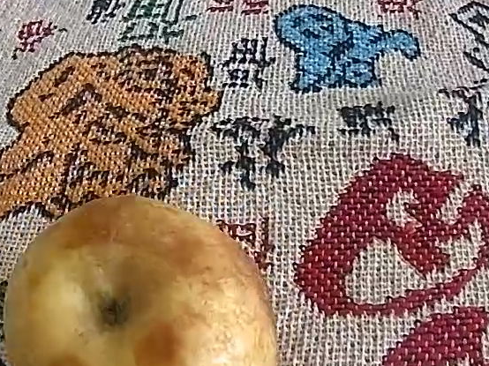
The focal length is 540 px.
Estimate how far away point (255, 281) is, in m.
0.118
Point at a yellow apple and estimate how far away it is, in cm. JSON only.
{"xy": [140, 325], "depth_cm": 10.6}
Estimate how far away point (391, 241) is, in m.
0.158
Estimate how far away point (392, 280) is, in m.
0.150
